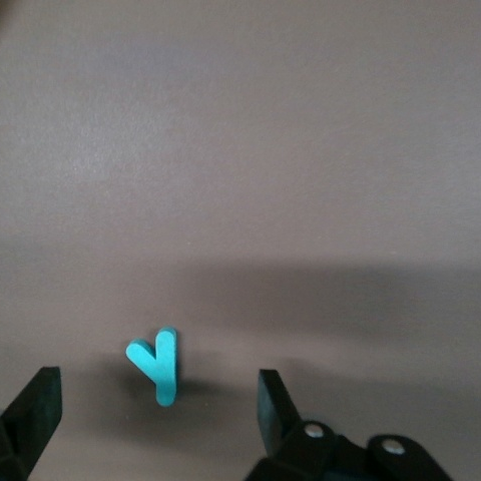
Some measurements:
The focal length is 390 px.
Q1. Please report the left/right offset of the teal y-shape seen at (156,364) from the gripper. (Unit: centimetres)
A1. left 0.3 cm

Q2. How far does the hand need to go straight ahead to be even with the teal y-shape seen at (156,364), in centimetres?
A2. 1.1 cm

